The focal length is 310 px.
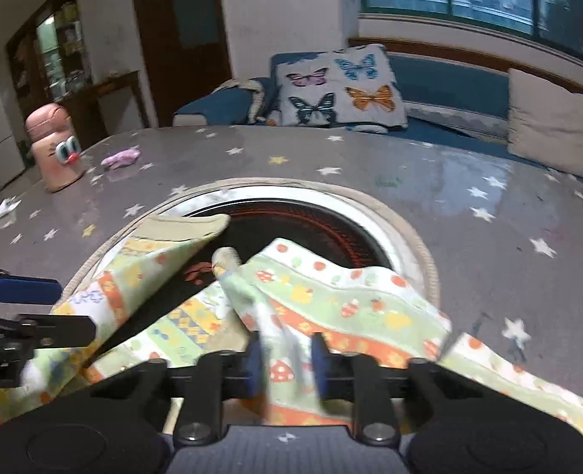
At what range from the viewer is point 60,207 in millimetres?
378

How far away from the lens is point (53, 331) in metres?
0.12

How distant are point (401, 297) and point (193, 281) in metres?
0.15

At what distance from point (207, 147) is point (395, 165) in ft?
0.93

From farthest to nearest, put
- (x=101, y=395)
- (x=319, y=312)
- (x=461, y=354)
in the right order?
(x=319, y=312) → (x=461, y=354) → (x=101, y=395)

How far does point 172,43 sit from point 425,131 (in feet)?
7.08

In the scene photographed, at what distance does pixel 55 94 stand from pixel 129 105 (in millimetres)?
2051

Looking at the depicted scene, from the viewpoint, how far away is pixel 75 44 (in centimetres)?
234.6

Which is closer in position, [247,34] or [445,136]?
[445,136]

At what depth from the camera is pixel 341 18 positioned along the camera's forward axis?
1.54m

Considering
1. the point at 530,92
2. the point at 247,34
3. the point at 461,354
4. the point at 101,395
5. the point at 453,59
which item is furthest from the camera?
the point at 247,34

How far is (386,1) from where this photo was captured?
6.047 ft

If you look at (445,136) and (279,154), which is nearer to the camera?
(279,154)

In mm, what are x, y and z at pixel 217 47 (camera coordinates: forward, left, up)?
(1999, 537, 1428)

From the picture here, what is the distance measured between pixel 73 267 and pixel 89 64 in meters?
3.21

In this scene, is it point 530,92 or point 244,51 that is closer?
point 530,92

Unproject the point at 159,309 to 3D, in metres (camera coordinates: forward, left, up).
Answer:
(0.212, 0.096, -0.052)

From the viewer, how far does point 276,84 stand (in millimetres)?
1569

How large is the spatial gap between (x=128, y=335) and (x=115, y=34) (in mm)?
2975

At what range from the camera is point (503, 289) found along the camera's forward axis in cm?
19.5

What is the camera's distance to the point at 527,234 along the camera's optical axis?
244 mm

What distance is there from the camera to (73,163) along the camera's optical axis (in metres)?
0.44

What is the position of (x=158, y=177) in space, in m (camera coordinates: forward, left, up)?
(0.399, 0.180, 0.084)
